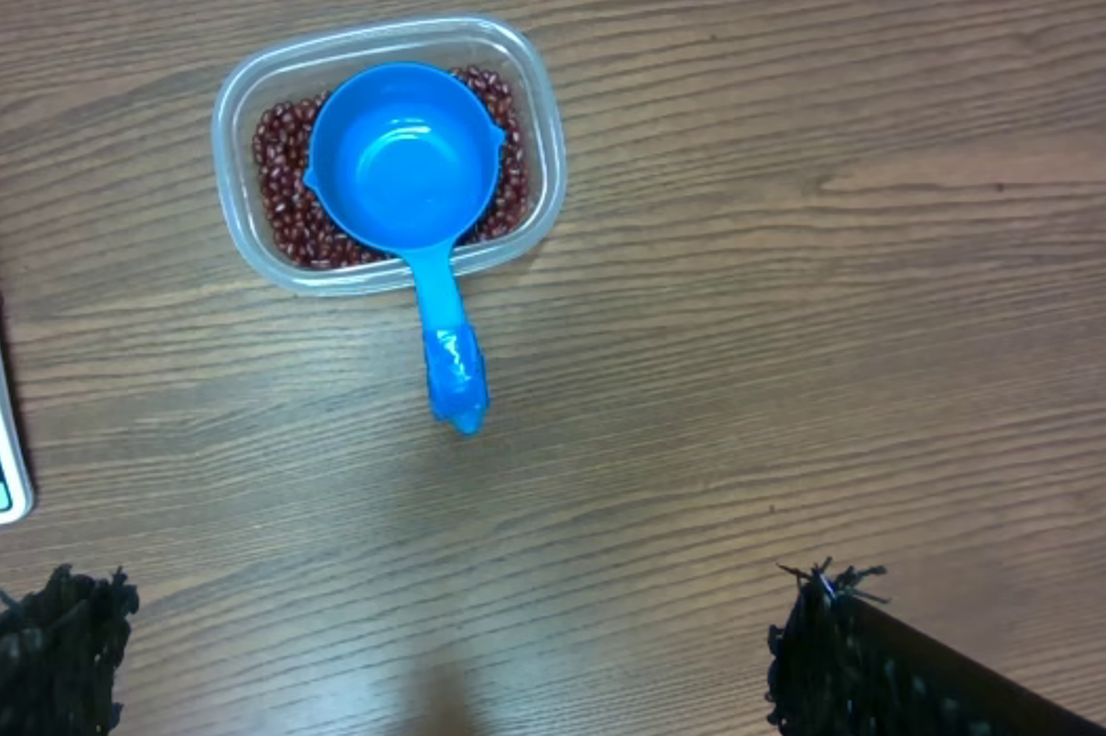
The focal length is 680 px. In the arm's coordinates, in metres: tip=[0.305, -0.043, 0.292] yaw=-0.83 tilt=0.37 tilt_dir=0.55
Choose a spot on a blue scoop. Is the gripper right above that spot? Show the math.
Blue scoop: at (406, 137)
Going straight down, the gripper lands at: (422, 396)
Error right in the image ≈ -0.009 m
Error up in the image ≈ 0.137 m
Image right, in the arm's axes = (cos(yaw), sin(yaw)) = (cos(-0.83), sin(-0.83)) = (0.675, -0.738)
Image up, in the arm's axes = (-sin(yaw), cos(yaw)) = (0.738, 0.675)
Move = error right * image right + error up * image up = -0.009 * (0.675, -0.738) + 0.137 * (0.738, 0.675) = (0.095, 0.099) m
New position = tip + move = (0.305, -0.043) + (0.095, 0.099) = (0.400, 0.056) m
Length of the move = sqrt(0.095^2 + 0.099^2) = 0.137 m
Lined up (within 0.02 m)? 0.137 >= 0.02, so no
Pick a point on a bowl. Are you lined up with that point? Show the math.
Bowl: at (303, 68)
Going straight down, the gripper lands at: (422, 396)
Error right in the image ≈ -0.057 m
Error up in the image ≈ 0.160 m
Image right, in the arm's axes = (cos(yaw), sin(yaw)) = (cos(-0.83), sin(-0.83)) = (0.675, -0.738)
Image up, in the arm's axes = (-sin(yaw), cos(yaw)) = (0.738, 0.675)
Move = error right * image right + error up * image up = -0.057 * (0.675, -0.738) + 0.160 * (0.738, 0.675) = (0.080, 0.150) m
New position = tip + move = (0.305, -0.043) + (0.080, 0.150) = (0.385, 0.107) m
Length of the move = sqrt(0.080^2 + 0.150^2) = 0.170 m
Lined up (within 0.02 m)? 0.170 >= 0.02, so no
